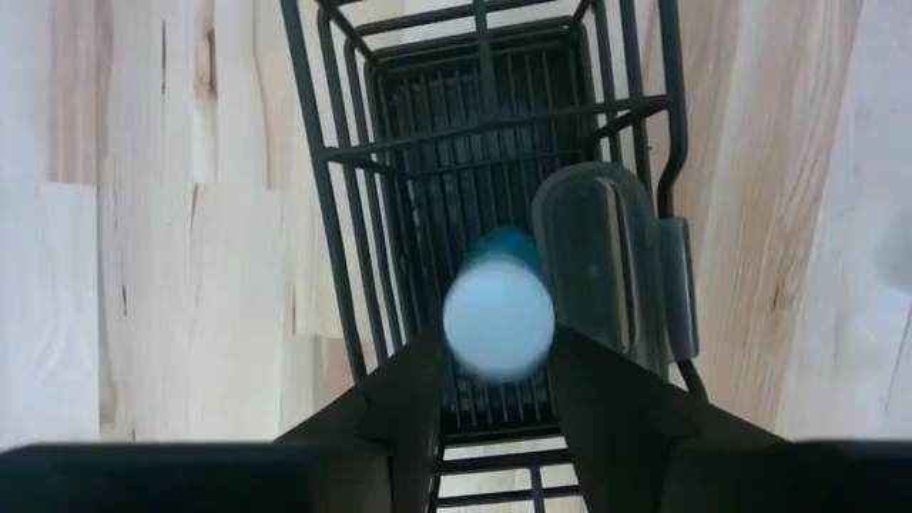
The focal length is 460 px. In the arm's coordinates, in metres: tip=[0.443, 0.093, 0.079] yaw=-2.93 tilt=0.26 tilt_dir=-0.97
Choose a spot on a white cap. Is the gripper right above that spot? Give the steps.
White cap: pixel (499, 307)
Where the gripper would land: (501, 341)
Gap right in the picture ~ 0.000 m
Gap up in the picture ~ 0.012 m
Picture right, in the arm's axes = (cos(yaw), sin(yaw)) = (cos(-2.93), sin(-2.93)) = (-0.978, -0.210)
Picture up, in the arm's axes = (-sin(yaw), cos(yaw)) = (0.210, -0.978)
Move = gap right * picture right + gap up * picture up = 0.000 * (-0.978, -0.210) + 0.012 * (0.210, -0.978) = (0.003, -0.012) m
Goal = tip + move = (0.443, 0.093) + (0.003, -0.012) = (0.446, 0.081) m
Distance to move = sqrt(0.003**2 + (-0.012)**2) = 0.012 m
Lined up (within 0.02 m)? 0.012 < 0.02, so yes
